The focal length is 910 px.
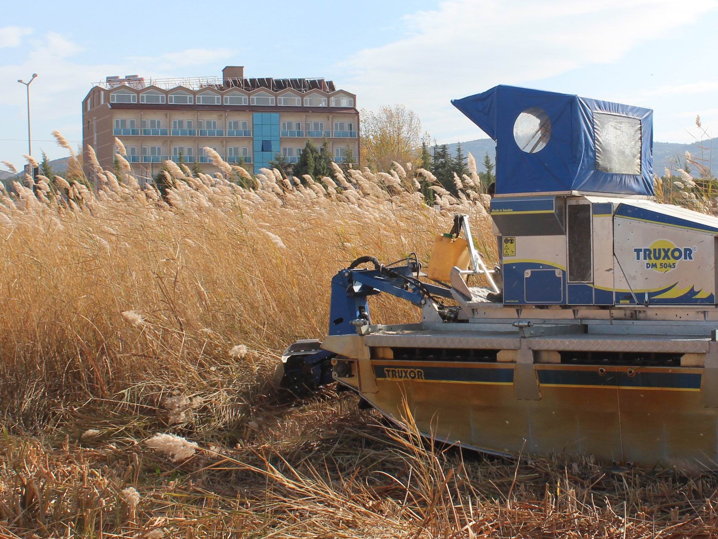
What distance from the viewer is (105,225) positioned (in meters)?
9.93

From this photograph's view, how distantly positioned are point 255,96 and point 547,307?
243 feet

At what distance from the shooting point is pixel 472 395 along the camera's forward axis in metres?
6.17

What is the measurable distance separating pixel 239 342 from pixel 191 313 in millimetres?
505

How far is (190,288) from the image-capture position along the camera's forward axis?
8.72 meters

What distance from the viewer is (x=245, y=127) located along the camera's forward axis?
77165 millimetres

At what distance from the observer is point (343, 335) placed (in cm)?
679

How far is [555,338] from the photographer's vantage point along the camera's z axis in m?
5.72

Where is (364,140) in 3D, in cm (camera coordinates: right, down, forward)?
(44, -919, 6453)

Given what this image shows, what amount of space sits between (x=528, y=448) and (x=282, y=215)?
5158 millimetres

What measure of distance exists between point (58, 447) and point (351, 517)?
139 inches

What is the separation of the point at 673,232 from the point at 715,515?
77.8 inches

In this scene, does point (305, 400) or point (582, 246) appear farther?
point (305, 400)

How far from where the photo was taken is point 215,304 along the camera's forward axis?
868cm

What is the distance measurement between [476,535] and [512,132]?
3.09 m

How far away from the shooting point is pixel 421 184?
1265cm

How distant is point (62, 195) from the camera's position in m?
11.9

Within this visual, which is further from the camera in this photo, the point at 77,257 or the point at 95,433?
the point at 77,257

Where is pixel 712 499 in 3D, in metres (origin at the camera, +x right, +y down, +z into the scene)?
(1.89, 1.24, 4.74)

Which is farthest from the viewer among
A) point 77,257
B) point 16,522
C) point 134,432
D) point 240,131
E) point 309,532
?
point 240,131

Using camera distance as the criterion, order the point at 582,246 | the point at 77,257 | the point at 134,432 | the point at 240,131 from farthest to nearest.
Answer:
1. the point at 240,131
2. the point at 77,257
3. the point at 134,432
4. the point at 582,246

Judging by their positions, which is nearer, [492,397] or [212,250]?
[492,397]

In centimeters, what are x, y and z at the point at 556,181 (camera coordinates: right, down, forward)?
(135, -60, 607)
